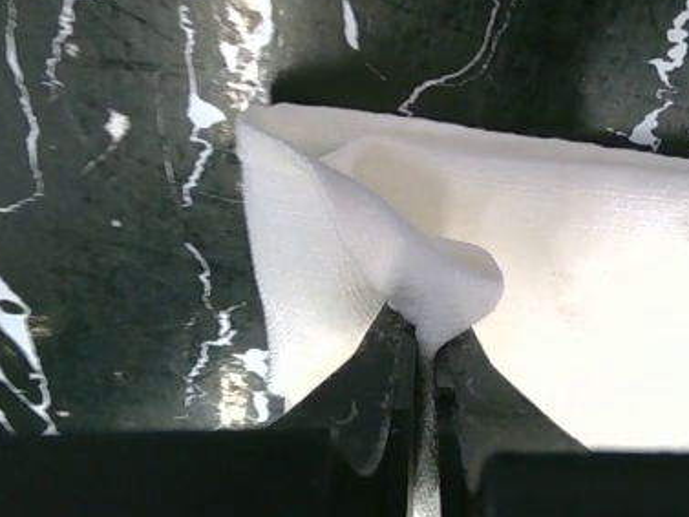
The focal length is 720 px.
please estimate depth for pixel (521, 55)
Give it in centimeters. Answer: About 14.3 cm
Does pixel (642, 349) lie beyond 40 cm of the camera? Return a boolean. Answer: False
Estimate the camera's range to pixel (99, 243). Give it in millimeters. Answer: About 186 mm
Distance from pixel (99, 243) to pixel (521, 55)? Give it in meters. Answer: About 0.113 m
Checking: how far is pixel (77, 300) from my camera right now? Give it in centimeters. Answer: About 19.7 cm
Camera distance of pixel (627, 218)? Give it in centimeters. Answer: About 14.9 cm
